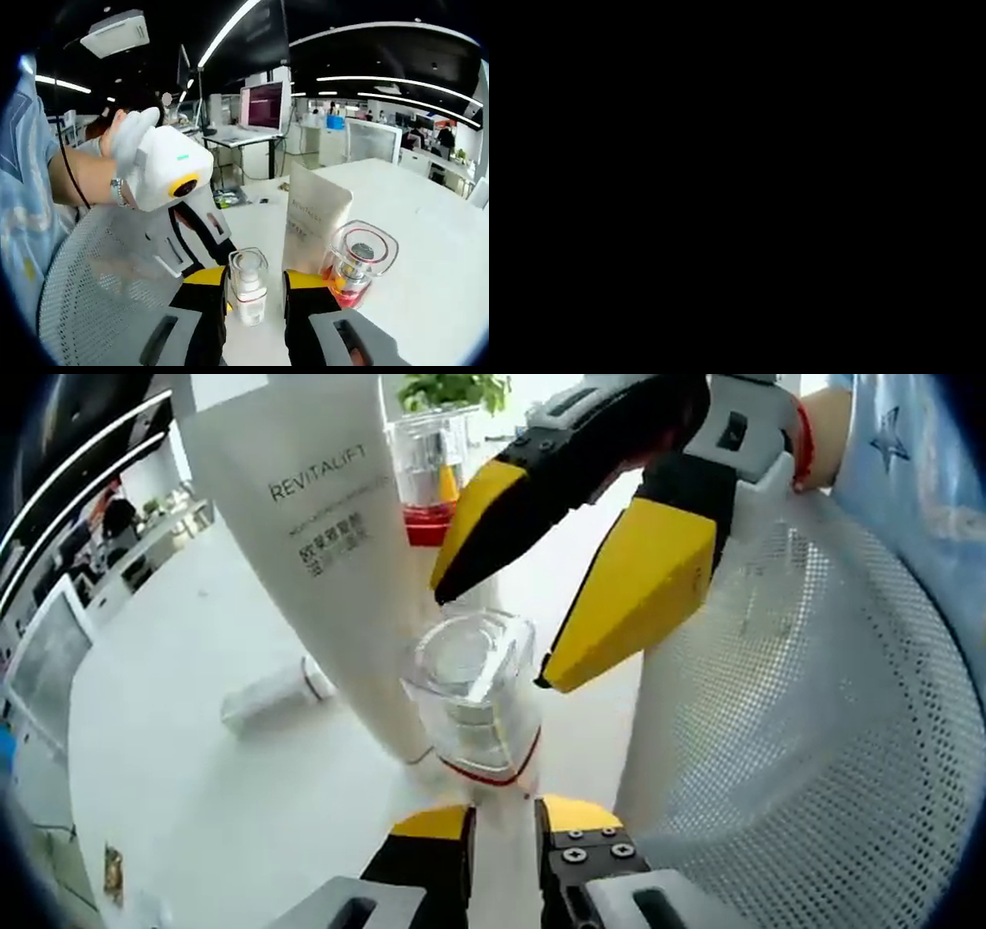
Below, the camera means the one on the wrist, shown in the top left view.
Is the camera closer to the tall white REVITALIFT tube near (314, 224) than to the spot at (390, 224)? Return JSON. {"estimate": true}
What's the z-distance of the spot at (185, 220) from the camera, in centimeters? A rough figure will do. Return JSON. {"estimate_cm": 18}
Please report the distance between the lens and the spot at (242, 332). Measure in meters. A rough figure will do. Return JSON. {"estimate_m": 0.15}
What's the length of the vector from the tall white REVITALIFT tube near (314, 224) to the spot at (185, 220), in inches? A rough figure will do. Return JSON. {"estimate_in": 5}
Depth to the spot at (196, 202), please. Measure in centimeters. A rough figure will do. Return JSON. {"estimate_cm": 17}
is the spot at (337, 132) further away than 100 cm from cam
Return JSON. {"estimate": true}
